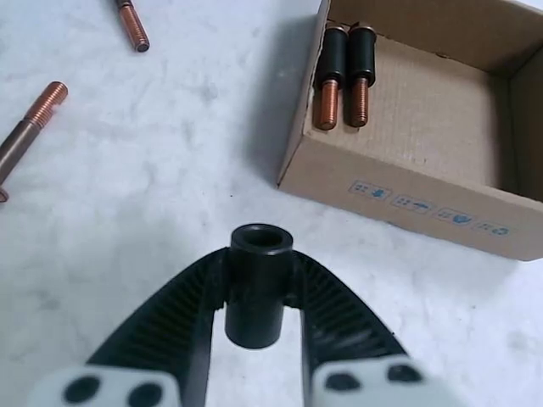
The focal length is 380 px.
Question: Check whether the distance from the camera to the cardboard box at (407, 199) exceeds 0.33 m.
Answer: Nope.

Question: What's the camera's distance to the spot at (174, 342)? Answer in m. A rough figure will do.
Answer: 0.09 m.

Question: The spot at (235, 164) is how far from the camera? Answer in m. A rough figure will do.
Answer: 0.21 m.

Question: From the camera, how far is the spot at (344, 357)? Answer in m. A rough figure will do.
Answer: 0.08 m.

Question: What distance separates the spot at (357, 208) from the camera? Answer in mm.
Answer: 205 mm.

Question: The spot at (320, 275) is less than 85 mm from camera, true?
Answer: Nope.

